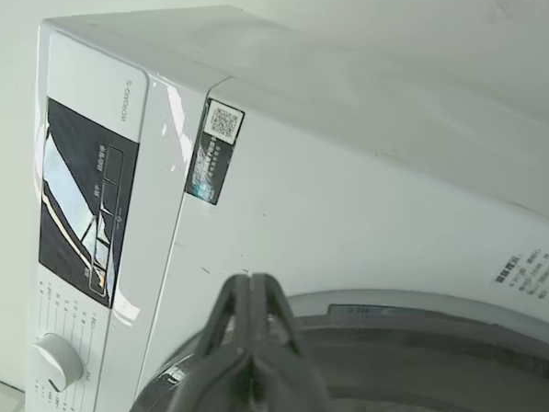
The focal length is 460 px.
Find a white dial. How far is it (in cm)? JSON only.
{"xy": [58, 361], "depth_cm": 44.0}
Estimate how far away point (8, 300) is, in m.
1.425
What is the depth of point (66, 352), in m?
0.444
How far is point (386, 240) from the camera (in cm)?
29.5
